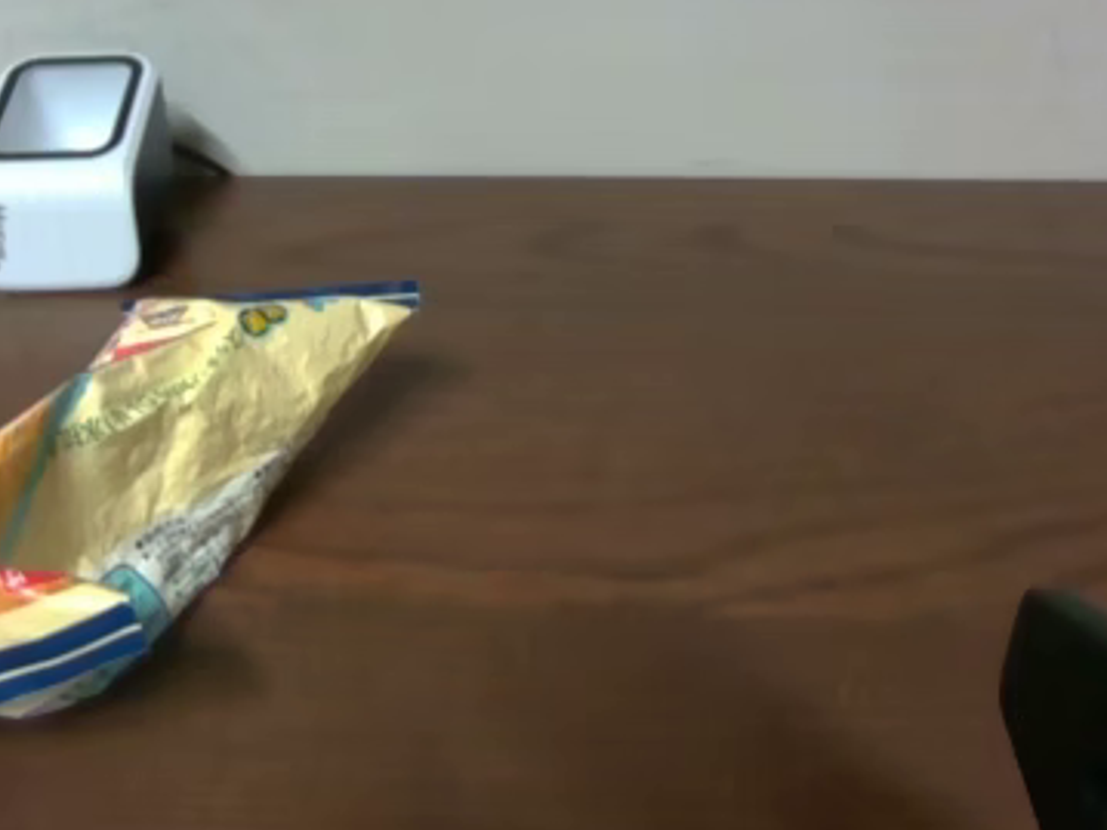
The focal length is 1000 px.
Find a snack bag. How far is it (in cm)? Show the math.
Position in the image: (72, 535)
Opposite edges: (31, 410), (189, 599)
Apparent span = √((189 − 31)² + (599 − 410)²) = 246 px
Real span ≈ 7.7 cm
Depth = focal length × real span / apparent span = 1000 × 7.7 / 246 = 31.3 cm
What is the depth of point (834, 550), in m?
0.33
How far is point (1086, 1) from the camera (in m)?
0.54
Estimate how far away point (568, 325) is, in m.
0.46
